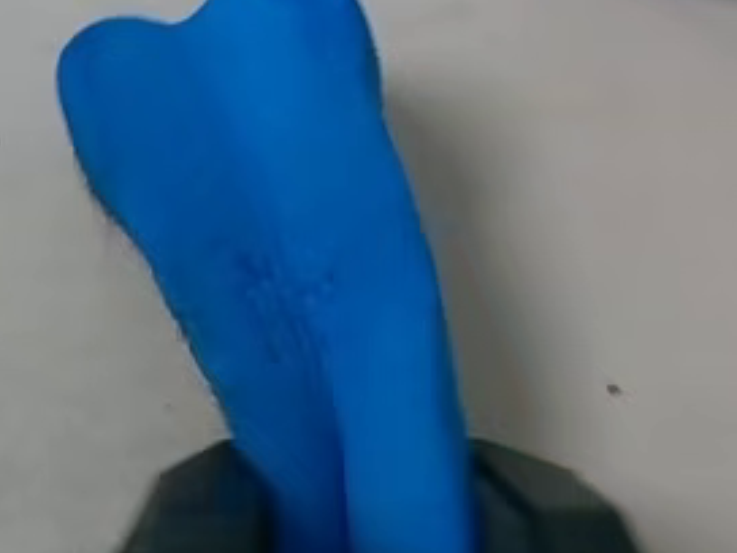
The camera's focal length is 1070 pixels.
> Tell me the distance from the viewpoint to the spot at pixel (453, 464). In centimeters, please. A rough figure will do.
approximately 9 centimeters
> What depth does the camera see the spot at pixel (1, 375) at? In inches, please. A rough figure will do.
approximately 4 inches
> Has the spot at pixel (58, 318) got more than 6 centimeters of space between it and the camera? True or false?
true
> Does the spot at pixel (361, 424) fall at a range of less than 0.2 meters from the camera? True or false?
true
